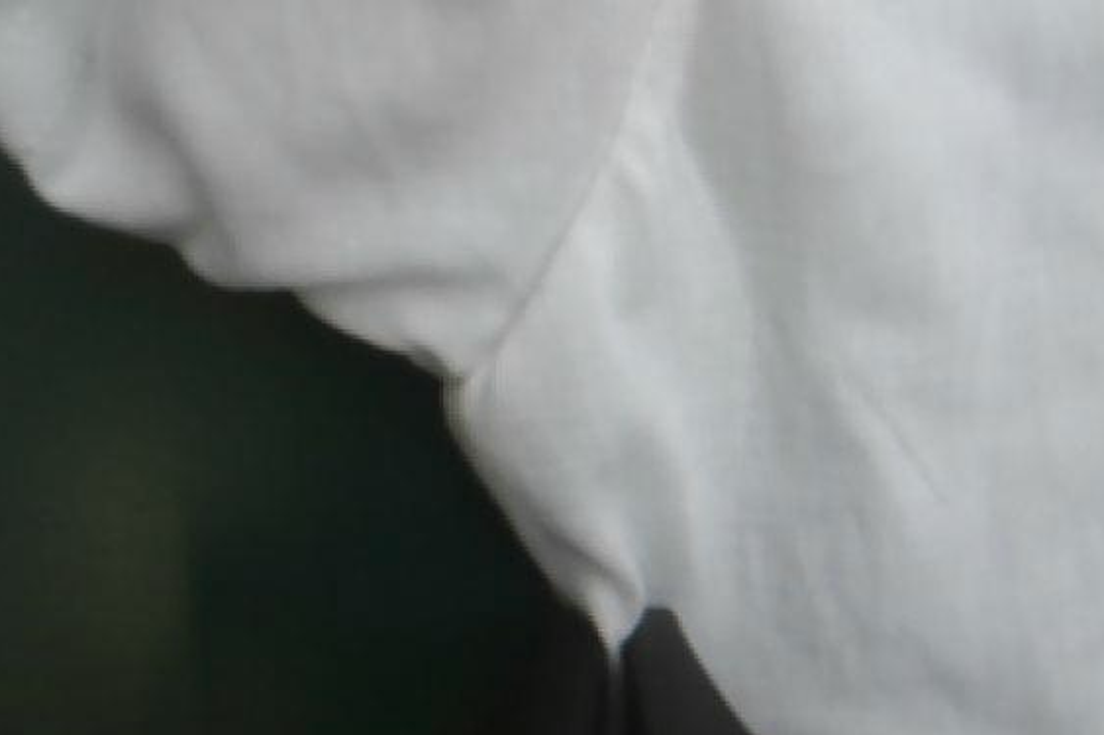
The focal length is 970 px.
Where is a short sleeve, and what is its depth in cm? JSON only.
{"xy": [377, 157], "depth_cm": 10.8}
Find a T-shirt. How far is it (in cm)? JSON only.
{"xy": [826, 314], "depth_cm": 11.4}
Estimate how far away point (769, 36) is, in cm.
10.9
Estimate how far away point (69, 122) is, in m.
0.11
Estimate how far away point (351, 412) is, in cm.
11.6
